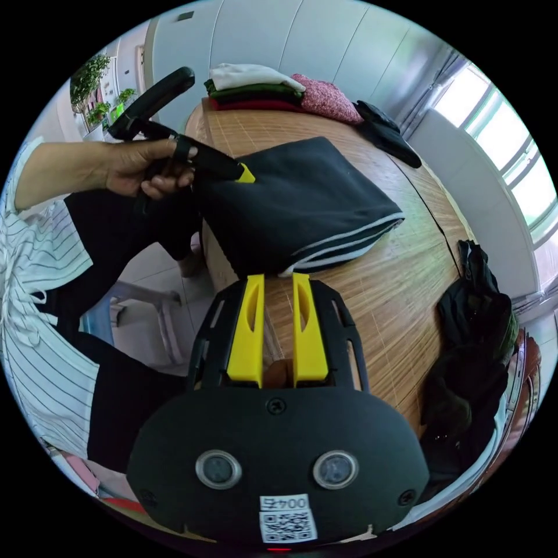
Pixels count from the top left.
the surface at (392, 347) range from camera ... 323 mm.
lens-to-surface at (344, 264) distance ... 361 mm.
the surface at (235, 400) depth ... 47 mm.
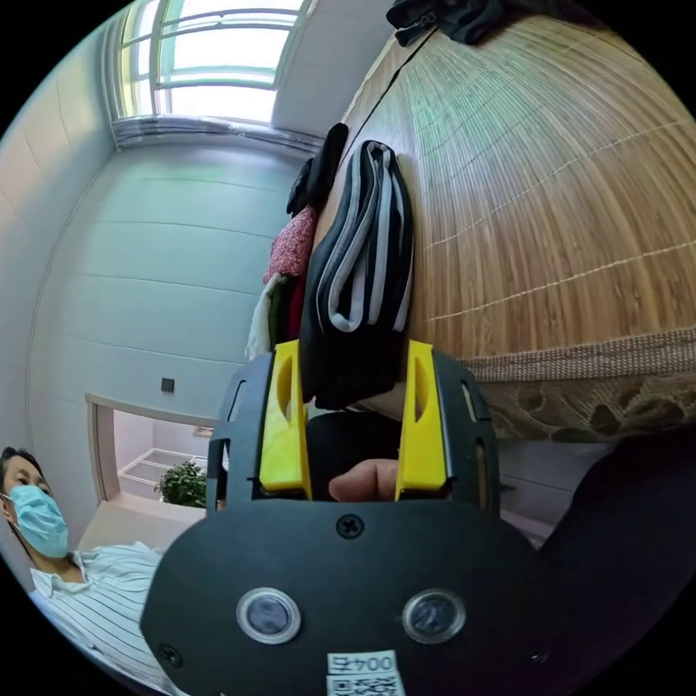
the surface at (226, 191) range from camera ... 1926 mm.
lens-to-surface at (268, 329) distance ... 1111 mm.
the surface at (195, 497) depth ... 2557 mm.
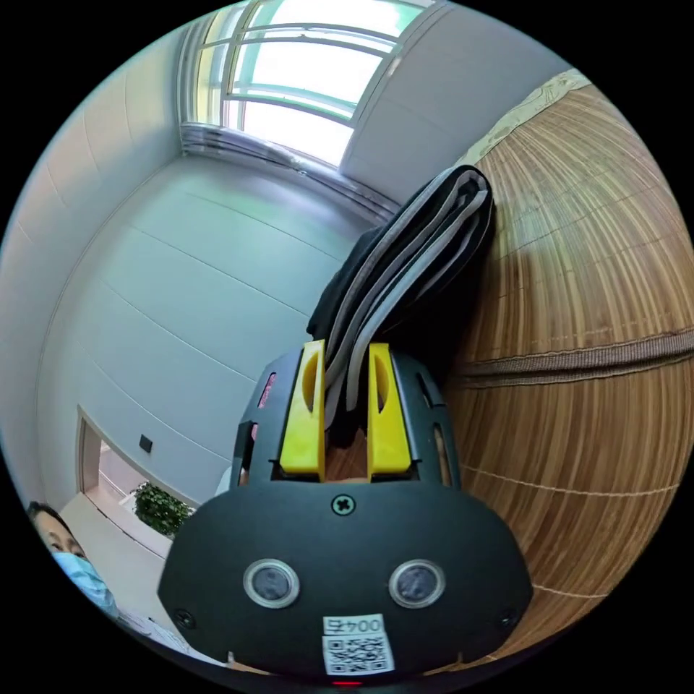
the surface at (207, 212) range from camera ... 1390 mm.
lens-to-surface at (183, 218) distance ... 1313 mm.
the surface at (272, 197) depth ... 1591 mm.
